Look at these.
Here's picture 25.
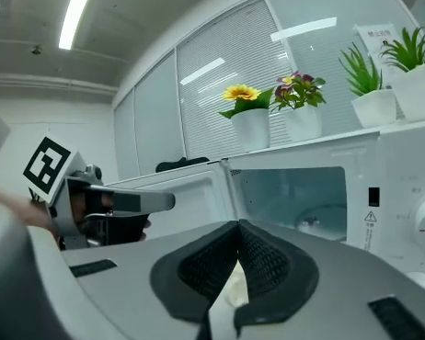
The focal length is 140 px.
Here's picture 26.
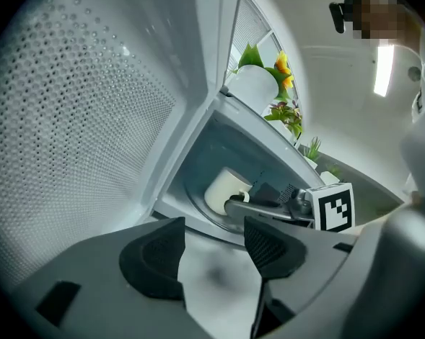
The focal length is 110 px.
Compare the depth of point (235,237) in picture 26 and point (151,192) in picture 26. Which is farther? Point (235,237) in picture 26.
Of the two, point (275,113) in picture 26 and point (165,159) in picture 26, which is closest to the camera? Point (165,159) in picture 26.
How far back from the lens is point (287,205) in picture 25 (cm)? 42.3 cm.
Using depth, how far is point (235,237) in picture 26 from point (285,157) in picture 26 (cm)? 19.1 cm.
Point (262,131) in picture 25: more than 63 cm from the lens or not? No.
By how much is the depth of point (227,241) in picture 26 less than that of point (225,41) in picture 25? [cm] 68.4 cm.
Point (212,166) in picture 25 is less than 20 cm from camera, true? No.
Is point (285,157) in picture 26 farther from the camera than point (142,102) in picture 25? No.
